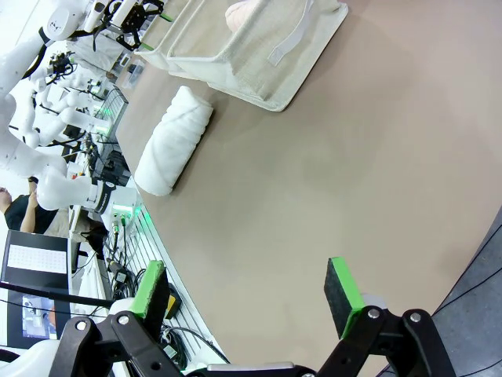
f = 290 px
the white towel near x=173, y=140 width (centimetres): 8.8
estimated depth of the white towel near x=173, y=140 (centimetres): 51.4
